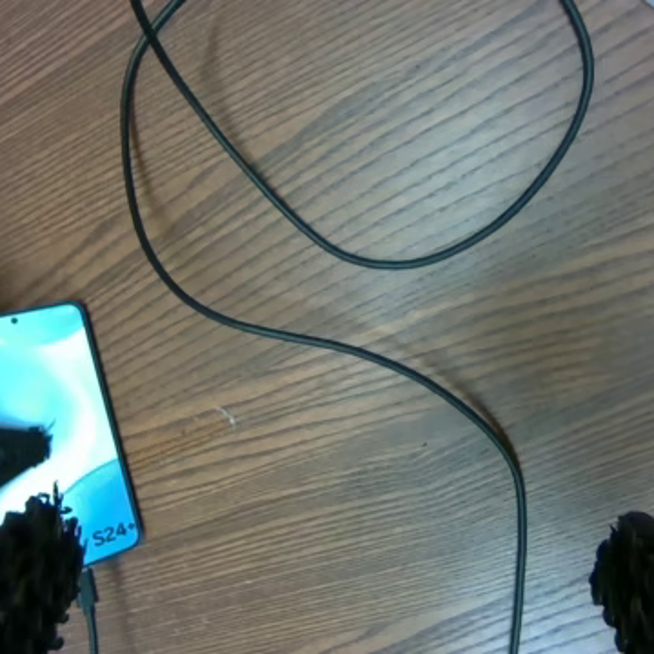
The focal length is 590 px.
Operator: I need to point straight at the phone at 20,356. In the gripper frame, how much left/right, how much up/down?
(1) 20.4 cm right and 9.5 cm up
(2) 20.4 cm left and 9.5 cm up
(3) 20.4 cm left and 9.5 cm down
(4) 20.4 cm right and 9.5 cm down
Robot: 3
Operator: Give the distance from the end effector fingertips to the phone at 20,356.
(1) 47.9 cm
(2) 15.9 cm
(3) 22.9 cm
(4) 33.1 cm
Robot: 4
